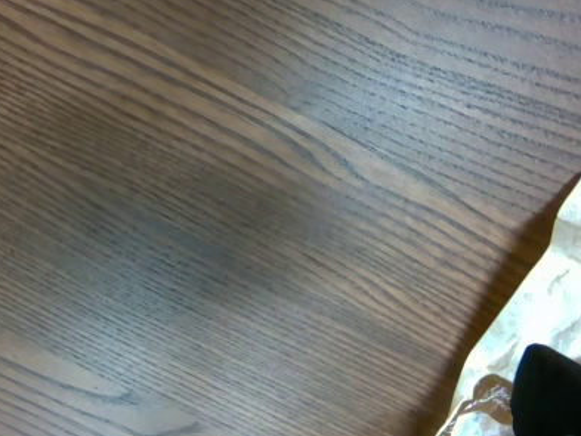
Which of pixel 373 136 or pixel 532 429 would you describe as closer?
pixel 532 429

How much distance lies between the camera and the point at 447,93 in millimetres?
208

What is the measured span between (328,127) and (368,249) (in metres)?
0.058

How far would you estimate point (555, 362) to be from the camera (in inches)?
3.08

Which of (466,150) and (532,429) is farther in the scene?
(466,150)

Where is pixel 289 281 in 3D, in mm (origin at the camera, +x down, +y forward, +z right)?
(29, 226, -1)

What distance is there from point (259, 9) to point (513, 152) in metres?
0.124

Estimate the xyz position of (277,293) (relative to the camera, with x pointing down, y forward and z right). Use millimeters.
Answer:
(35, 227, -7)

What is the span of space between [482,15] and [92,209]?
0.604 ft

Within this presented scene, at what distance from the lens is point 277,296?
0.228 meters

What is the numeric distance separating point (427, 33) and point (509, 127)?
0.053 m

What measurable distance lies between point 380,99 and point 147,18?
0.103 m

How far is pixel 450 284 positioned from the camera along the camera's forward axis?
9.13 inches

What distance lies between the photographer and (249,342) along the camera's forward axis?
0.233m

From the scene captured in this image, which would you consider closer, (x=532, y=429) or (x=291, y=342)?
(x=532, y=429)

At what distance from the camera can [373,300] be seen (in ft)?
0.760

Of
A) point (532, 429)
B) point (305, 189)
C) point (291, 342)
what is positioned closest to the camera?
point (532, 429)

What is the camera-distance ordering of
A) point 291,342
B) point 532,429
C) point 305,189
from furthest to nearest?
point 291,342 > point 305,189 > point 532,429

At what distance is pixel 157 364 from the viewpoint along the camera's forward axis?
0.766 feet

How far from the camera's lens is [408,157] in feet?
0.703

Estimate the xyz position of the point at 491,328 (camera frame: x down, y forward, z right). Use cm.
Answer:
(4.8, 22.0, 8.6)

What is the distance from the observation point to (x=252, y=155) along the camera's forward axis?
8.22 inches

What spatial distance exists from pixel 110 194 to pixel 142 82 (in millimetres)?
52
